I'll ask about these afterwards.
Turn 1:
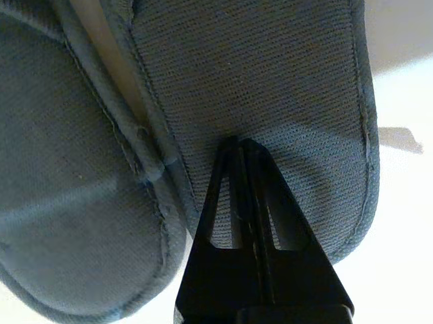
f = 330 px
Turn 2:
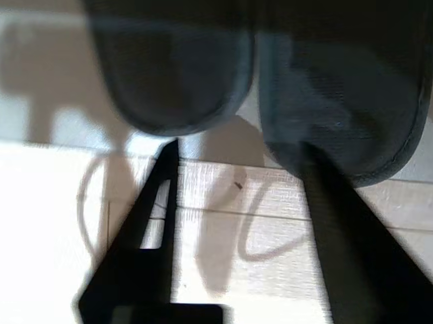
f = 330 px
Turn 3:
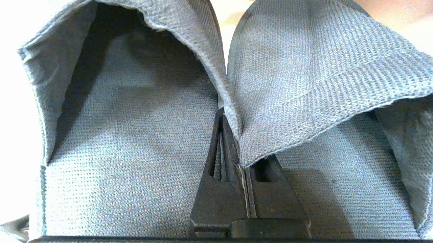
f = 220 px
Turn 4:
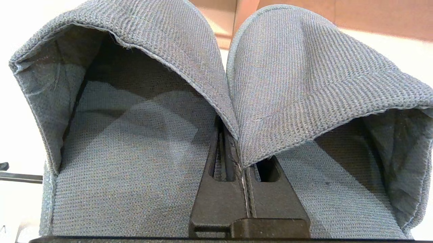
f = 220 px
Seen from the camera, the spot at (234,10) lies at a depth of 620 mm.
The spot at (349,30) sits 720 mm from the camera.
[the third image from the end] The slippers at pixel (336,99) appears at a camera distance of 147 mm.
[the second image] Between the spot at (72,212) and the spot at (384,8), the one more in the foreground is the spot at (384,8).
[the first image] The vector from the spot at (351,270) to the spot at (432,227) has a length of 61 mm.
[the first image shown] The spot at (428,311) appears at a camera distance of 234 mm.
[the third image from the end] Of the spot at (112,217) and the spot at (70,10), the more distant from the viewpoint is the spot at (112,217).
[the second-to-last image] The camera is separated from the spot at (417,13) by 408 mm.
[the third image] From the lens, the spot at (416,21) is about 410 mm away.
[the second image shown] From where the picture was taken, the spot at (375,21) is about 139 mm away.
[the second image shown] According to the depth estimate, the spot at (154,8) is 141 mm from the camera.
